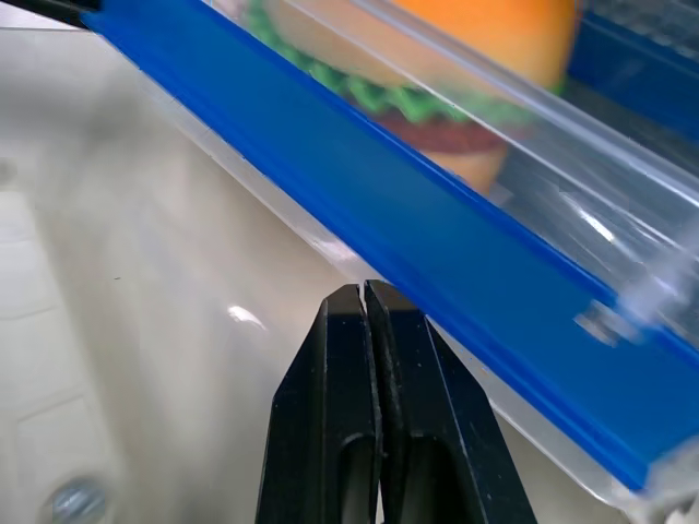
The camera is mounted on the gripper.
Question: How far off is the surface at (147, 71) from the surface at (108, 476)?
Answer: 116 mm

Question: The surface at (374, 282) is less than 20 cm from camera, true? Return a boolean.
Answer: true

